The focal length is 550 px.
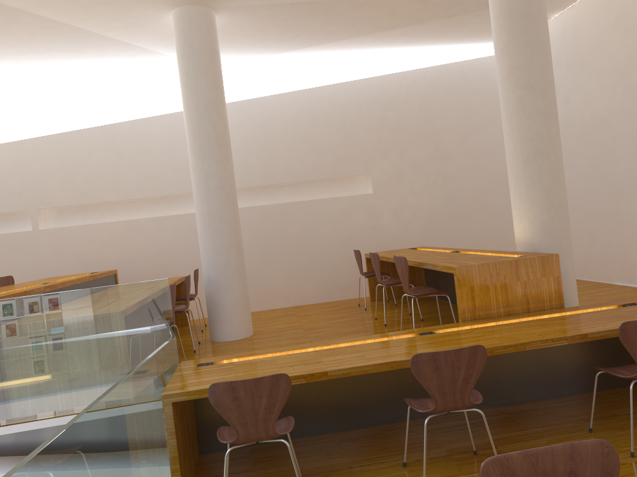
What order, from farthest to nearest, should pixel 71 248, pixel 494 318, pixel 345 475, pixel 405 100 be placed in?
pixel 405 100, pixel 71 248, pixel 494 318, pixel 345 475

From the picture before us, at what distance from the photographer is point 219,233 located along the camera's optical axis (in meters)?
5.33

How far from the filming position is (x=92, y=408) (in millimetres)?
2114

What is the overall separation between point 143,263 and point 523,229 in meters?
4.74

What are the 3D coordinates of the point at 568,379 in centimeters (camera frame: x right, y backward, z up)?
(174, -382, -98)

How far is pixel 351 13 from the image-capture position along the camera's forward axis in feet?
19.2

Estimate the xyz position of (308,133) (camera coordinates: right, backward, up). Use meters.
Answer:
(-0.13, -7.34, 1.39)

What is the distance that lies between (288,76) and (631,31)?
13.2 ft

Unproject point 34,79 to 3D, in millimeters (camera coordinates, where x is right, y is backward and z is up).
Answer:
(-3529, -6855, 1983)

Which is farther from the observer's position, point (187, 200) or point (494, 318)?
point (187, 200)

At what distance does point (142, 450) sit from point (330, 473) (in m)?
1.04

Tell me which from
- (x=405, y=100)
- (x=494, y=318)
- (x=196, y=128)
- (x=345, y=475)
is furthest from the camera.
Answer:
(x=405, y=100)

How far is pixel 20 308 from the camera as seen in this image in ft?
11.1

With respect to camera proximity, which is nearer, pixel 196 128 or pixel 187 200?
pixel 196 128

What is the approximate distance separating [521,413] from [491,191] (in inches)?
178

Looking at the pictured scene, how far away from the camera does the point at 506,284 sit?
383 cm

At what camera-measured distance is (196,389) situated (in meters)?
2.83

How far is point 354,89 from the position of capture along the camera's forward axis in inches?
292

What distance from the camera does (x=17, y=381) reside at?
3384 millimetres

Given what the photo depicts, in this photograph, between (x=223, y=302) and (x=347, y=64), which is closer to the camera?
(x=223, y=302)

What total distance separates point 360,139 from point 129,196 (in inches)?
123

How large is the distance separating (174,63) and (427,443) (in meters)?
5.53

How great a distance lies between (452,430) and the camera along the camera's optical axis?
136 inches
